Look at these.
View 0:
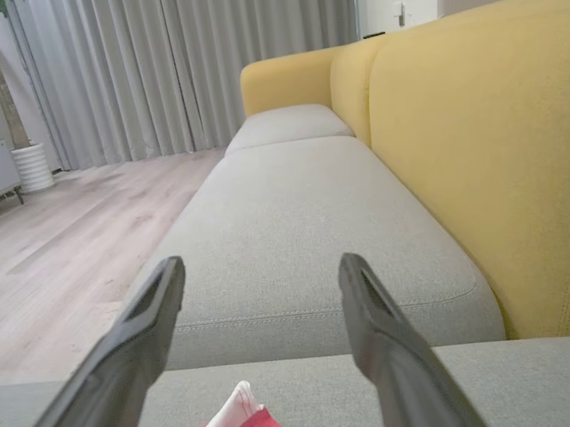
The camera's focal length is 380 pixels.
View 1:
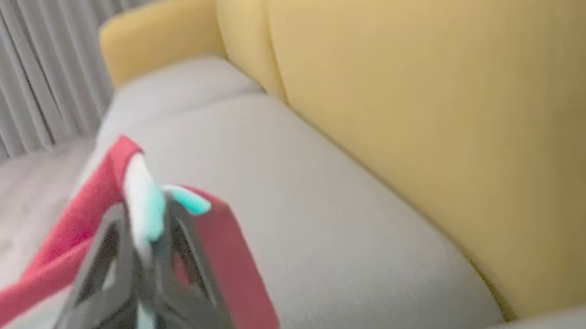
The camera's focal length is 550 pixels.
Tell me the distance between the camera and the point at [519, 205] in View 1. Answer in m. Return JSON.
{"estimate_m": 0.57}
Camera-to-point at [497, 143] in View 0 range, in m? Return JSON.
{"estimate_m": 0.54}
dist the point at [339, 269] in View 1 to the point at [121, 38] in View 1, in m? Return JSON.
{"estimate_m": 2.35}
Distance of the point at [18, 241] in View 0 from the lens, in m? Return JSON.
{"estimate_m": 1.94}
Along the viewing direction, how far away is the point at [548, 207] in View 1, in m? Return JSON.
{"estimate_m": 0.55}
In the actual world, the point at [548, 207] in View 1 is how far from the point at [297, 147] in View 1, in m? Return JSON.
{"estimate_m": 0.51}
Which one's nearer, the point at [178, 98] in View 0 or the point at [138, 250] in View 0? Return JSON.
{"estimate": "point at [138, 250] in View 0"}
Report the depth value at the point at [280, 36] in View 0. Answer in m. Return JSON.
{"estimate_m": 3.28}
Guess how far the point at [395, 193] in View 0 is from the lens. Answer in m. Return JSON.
{"estimate_m": 0.83}
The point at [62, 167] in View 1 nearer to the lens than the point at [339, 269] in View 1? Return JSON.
{"estimate": false}
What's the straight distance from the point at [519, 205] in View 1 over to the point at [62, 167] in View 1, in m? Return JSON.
{"estimate_m": 2.65}
